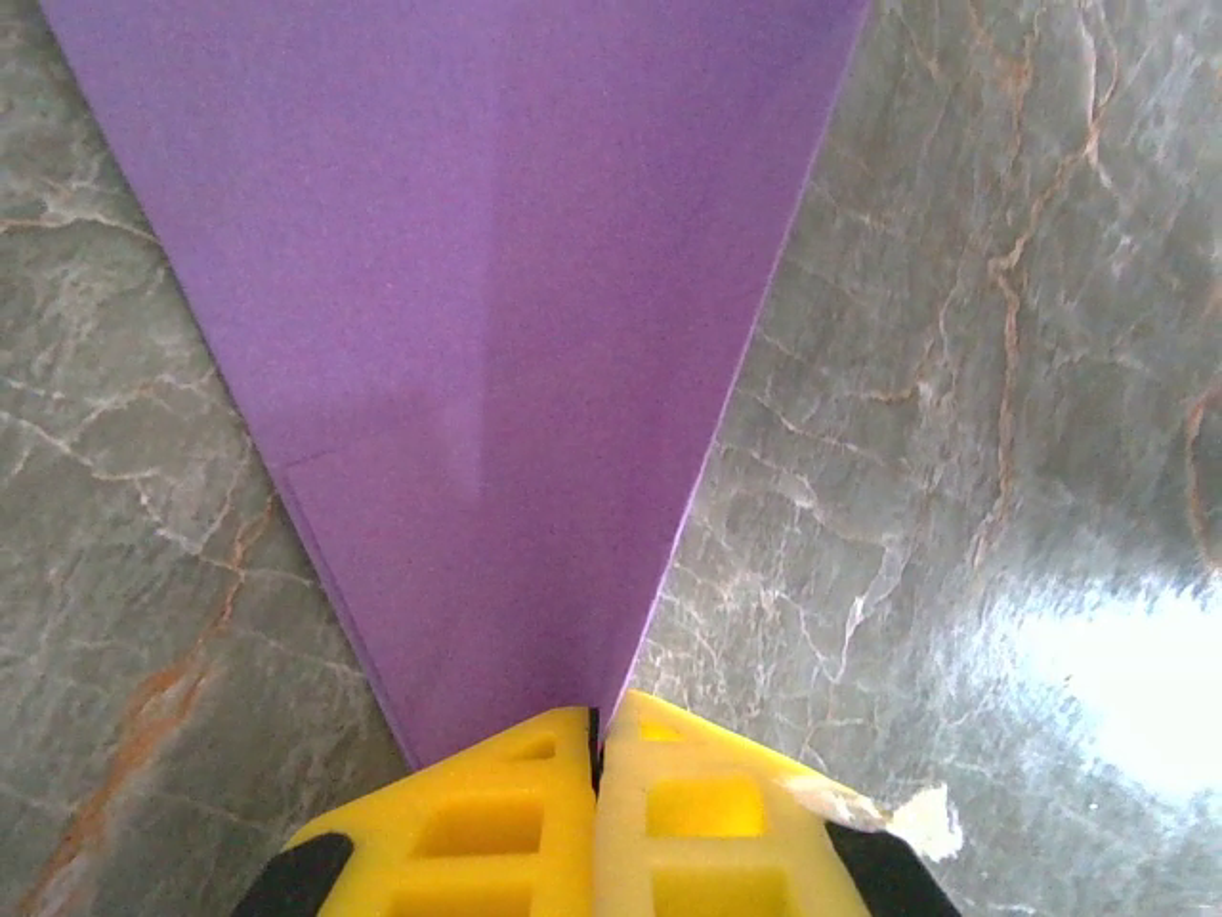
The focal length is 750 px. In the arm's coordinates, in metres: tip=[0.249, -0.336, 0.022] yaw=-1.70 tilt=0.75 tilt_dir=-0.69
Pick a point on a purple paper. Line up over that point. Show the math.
Purple paper: pixel (478, 287)
Spot straight below the gripper: (580, 725)
Offset right in the picture: about -0.016 m
Offset up in the picture: about 0.059 m
Picture right, in the arm's axes = (cos(yaw), sin(yaw)) = (cos(-1.70), sin(-1.70)) = (-0.129, -0.992)
Picture up, in the arm's axes = (-sin(yaw), cos(yaw)) = (0.992, -0.129)
Move = offset right * picture right + offset up * picture up = -0.016 * (-0.129, -0.992) + 0.059 * (0.992, -0.129) = (0.061, 0.008) m
Target = tip + move = (0.249, -0.336) + (0.061, 0.008) = (0.310, -0.328) m
Length of the move = sqrt(0.061^2 + 0.008^2) = 0.062 m
Lined up before the move (within 0.02 m)? 0.062 >= 0.02, so no
